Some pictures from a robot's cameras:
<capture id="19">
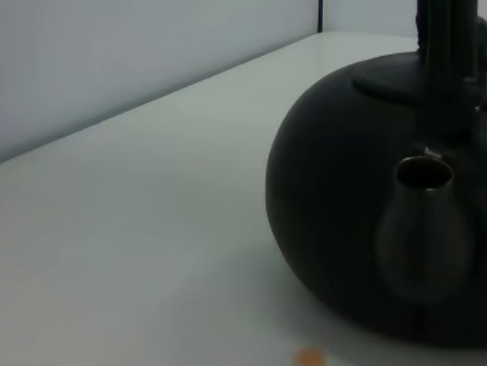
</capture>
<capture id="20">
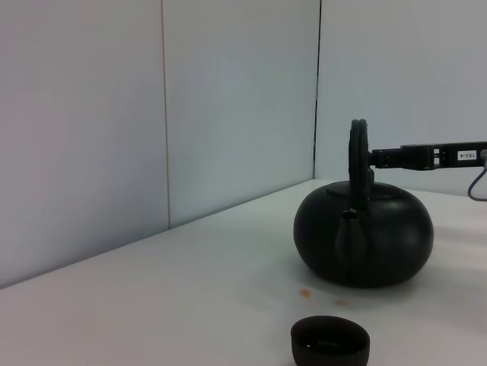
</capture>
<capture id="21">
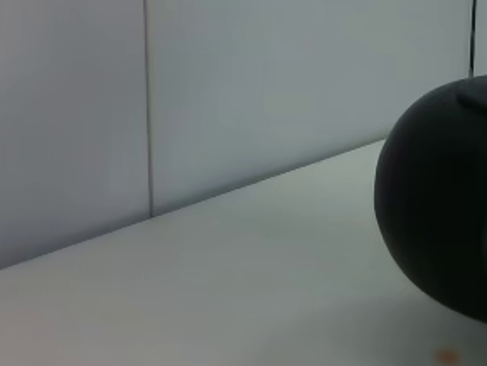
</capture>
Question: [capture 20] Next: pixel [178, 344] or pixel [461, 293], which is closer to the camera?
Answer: Pixel [178, 344].

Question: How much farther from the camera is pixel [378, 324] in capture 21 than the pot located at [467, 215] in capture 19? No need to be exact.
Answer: 8in.

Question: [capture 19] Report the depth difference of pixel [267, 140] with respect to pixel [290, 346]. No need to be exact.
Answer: 8in.

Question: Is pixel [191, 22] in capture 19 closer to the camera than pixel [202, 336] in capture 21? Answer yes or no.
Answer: No.

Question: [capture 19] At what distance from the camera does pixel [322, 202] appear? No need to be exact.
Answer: 12in.

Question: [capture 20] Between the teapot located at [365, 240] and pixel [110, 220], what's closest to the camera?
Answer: The teapot located at [365, 240].

